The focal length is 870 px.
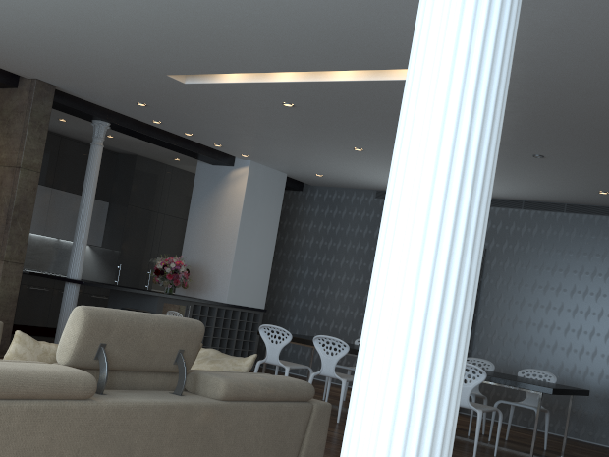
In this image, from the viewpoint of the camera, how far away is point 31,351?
3.53 m

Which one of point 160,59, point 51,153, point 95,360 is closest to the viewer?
point 95,360

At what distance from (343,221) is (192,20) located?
746 cm

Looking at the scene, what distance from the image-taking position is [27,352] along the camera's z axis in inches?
139

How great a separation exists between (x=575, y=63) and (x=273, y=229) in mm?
7444

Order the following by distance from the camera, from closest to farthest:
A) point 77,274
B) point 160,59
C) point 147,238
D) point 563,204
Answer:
point 160,59 → point 77,274 → point 563,204 → point 147,238

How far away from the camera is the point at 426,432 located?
1.36 metres

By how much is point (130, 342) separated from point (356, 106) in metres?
4.93

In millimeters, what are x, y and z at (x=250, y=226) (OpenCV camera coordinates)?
(-775, -26, 12546)

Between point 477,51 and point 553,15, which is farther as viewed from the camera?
point 553,15

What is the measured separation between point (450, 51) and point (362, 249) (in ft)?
39.0

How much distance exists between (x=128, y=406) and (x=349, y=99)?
500 centimetres

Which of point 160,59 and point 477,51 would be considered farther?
point 160,59

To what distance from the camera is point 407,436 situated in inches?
53.1

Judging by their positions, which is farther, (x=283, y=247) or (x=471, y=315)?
(x=283, y=247)

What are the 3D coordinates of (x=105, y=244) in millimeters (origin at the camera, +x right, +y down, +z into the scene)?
(-3173, 249, 13730)

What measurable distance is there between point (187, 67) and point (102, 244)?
6633 mm

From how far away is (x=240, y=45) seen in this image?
6809 mm

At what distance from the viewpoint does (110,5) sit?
20.7 ft

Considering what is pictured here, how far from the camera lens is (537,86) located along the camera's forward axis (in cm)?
668

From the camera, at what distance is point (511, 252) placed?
1202cm

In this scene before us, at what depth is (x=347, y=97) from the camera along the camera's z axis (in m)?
7.92

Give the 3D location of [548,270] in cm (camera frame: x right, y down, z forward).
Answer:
(321, 56, 1170)
